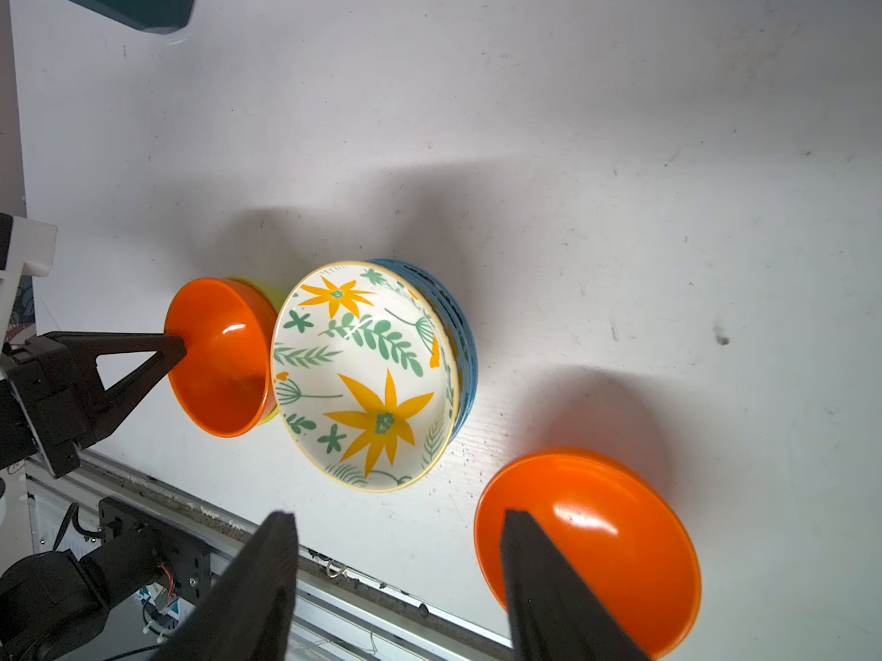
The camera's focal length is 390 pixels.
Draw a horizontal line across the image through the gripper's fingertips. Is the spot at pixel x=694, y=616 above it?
No.
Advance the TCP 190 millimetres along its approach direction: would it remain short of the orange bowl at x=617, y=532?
no
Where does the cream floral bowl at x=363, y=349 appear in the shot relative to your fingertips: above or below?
In the shot, the cream floral bowl at x=363, y=349 is above the fingertips.
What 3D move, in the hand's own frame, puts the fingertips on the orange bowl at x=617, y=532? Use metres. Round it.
The TCP reaches the orange bowl at x=617, y=532 after a tool-frame translation of 0.13 metres to the right, 0.13 metres down and 0.09 metres forward.
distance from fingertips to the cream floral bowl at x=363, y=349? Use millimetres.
175 millimetres away.
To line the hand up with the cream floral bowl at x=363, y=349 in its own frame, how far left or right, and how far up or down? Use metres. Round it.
Go 0.02 metres to the left and 0.05 metres down.
